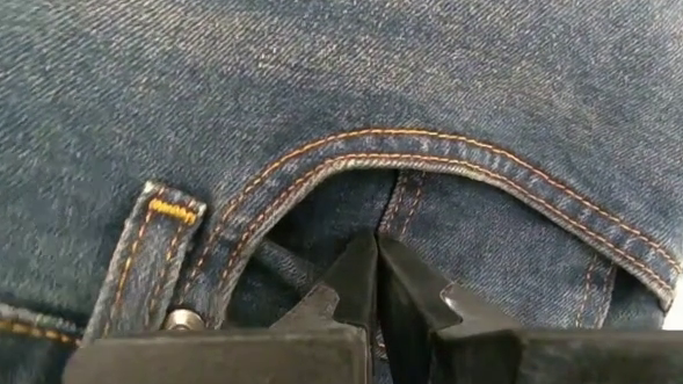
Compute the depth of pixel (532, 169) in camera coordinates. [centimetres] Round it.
about 12 cm
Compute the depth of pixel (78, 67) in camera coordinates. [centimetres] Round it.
about 10 cm
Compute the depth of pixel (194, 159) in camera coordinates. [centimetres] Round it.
about 10 cm
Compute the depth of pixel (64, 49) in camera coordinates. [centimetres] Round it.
about 9 cm
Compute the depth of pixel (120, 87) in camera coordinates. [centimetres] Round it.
about 10 cm
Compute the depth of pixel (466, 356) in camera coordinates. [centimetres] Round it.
about 5 cm
